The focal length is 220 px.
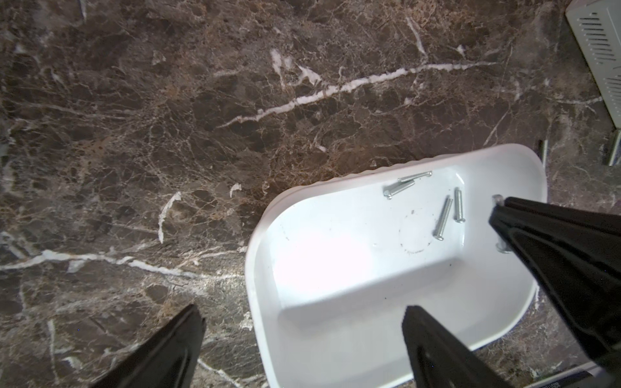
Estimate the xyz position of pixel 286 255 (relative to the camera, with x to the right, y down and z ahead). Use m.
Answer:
(-0.016, 0.053, 0.201)

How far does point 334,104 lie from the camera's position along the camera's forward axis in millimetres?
189

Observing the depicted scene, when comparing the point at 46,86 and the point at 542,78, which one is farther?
the point at 542,78

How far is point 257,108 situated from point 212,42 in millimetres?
52

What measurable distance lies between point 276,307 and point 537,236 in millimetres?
193

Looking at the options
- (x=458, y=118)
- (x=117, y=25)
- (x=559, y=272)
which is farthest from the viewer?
(x=458, y=118)

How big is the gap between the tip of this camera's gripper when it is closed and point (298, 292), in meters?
0.122

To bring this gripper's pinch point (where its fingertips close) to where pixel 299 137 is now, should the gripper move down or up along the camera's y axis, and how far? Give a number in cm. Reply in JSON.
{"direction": "up", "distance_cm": 9.5}

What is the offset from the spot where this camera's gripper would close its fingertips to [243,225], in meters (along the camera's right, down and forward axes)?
(-0.052, -0.025, 0.093)

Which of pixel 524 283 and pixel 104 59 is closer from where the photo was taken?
pixel 104 59

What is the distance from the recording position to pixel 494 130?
0.776 feet

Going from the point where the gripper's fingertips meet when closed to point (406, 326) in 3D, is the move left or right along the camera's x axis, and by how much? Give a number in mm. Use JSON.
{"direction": "right", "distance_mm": 45}

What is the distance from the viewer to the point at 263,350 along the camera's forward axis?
140mm

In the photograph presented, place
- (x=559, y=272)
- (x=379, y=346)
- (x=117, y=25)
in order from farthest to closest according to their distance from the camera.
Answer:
(x=379, y=346) → (x=117, y=25) → (x=559, y=272)

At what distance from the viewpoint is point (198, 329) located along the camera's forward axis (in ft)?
0.299

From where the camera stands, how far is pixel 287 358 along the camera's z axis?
7.21 inches

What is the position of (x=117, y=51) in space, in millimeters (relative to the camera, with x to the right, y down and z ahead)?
(-126, -90, 147)

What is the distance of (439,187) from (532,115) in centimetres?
13.9

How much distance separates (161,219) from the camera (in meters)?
0.172

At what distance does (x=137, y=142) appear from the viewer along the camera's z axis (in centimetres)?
15.9

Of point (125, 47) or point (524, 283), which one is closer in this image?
point (125, 47)

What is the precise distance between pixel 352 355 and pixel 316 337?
3.6cm

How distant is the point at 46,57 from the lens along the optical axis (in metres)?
0.139

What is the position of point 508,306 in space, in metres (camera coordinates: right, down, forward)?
(0.193, 0.099, 0.204)

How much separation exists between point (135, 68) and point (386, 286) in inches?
11.20

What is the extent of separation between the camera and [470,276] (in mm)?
237

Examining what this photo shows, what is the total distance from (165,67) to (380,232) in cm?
22.5
